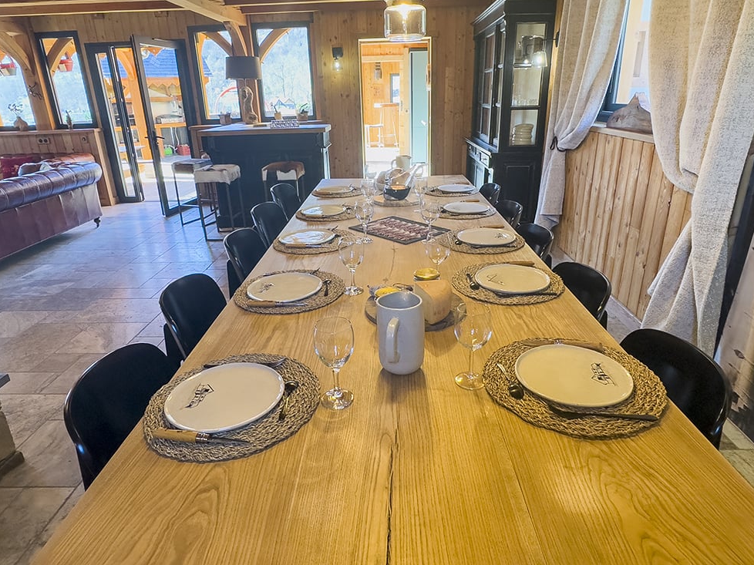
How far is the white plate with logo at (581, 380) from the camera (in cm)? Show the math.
Edges: (514, 367), (633, 386)
Real span ≈ 26.6 cm
Span in the image = √((633 - 514)² + (386 - 367)²) = 121 px
Focal length ≈ 460 px
Distance = focal length · real span / span in the image = 460 · 26.6 / 121 = 101.1 cm
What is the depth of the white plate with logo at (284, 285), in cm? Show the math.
Edges: (246, 289), (323, 284)
Real span ≈ 25.7 cm
Span in the image = √((323 - 246)² + (289 - 284)²) = 77 px
Distance = focal length · real span / span in the image = 460 · 25.7 / 77 = 153.5 cm
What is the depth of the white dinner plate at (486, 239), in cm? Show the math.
Edges: (455, 237), (516, 237)
Real span ≈ 25.9 cm
Span in the image = 516 - 455 = 61 px
Distance = focal length · real span / span in the image = 460 · 25.9 / 61 = 195.3 cm
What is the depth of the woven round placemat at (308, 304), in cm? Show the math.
Edges: (231, 300), (344, 286)
Real span ≈ 35.8 cm
Span in the image = √((344 - 231)² + (300 - 286)²) = 114 px
Distance = focal length · real span / span in the image = 460 · 35.8 / 114 = 144.5 cm
